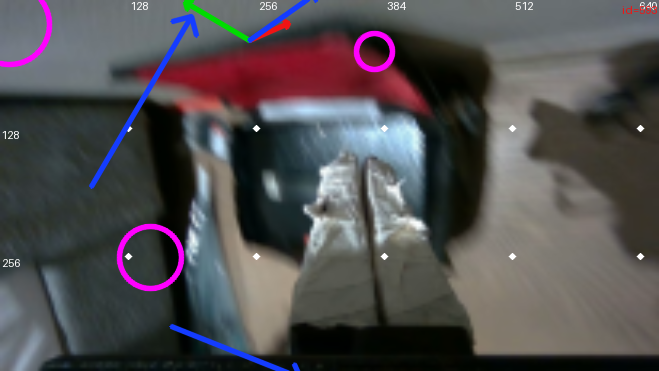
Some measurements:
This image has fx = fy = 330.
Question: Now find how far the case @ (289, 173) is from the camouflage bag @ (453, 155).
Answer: Roughly 0.228 meters

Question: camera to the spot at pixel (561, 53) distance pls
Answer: Roughly 0.400 meters

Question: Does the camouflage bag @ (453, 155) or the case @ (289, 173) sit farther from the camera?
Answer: The case

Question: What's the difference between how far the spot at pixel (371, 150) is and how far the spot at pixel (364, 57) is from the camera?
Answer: Roughly 0.157 meters

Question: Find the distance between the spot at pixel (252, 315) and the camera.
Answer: Roughly 0.806 meters

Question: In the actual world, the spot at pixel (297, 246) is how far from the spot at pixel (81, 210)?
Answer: Roughly 0.410 meters

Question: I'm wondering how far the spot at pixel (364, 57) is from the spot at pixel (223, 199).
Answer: Roughly 0.609 meters

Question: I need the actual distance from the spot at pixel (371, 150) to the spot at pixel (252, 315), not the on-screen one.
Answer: Roughly 0.584 meters

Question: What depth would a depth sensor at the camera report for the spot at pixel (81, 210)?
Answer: Roughly 0.594 meters

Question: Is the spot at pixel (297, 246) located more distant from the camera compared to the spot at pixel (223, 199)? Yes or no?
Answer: No

